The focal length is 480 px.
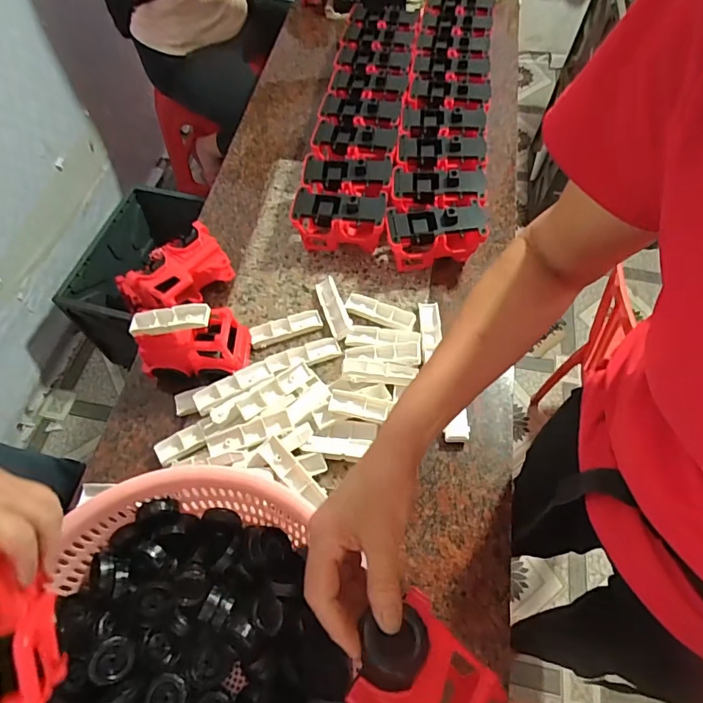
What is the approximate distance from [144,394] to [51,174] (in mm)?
960

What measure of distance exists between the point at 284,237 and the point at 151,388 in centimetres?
34.7

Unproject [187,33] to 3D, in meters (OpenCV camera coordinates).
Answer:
(-0.406, -0.790, 1.182)

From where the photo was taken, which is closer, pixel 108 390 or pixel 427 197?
pixel 427 197

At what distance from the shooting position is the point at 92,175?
146.4cm

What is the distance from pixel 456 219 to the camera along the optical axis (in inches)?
28.81

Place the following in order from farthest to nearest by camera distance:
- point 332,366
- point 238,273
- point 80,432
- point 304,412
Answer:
1. point 80,432
2. point 238,273
3. point 332,366
4. point 304,412

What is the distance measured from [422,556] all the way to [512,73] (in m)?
1.060

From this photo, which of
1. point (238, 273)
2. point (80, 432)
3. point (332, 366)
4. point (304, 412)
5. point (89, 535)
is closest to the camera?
point (89, 535)

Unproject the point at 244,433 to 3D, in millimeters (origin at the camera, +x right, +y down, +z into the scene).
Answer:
(-146, 112, 648)

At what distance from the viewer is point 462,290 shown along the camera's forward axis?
2.579 ft

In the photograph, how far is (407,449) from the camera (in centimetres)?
33.8

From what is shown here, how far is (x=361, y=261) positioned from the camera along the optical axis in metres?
0.826

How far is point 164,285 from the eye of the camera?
0.749m

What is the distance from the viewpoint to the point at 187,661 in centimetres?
52.4

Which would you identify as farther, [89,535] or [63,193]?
[63,193]

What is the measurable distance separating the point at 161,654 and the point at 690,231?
610 millimetres

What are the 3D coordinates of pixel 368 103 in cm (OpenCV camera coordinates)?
(3.2, -46.3, 88.8)

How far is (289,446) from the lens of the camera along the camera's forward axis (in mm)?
631

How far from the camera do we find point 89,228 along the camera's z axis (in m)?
1.520

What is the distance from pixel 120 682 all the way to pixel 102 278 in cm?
106.5
